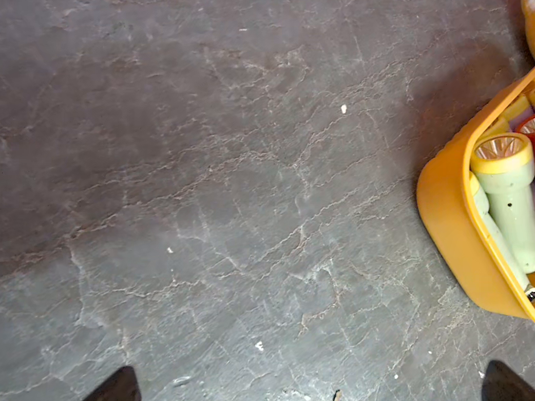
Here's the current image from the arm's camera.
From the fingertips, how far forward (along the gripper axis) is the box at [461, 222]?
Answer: 156 mm
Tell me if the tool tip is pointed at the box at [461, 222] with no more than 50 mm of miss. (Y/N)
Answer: N
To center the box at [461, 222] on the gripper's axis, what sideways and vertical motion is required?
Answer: 112 mm right; 51 mm down
